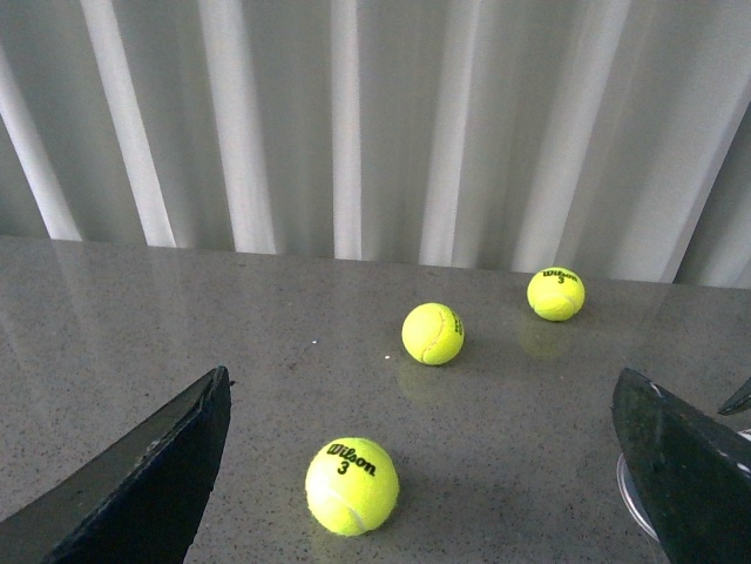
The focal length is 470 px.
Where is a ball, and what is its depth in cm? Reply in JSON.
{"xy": [350, 481], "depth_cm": 32.4}
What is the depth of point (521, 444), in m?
0.429
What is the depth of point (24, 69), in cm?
60.0
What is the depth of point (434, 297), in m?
0.641
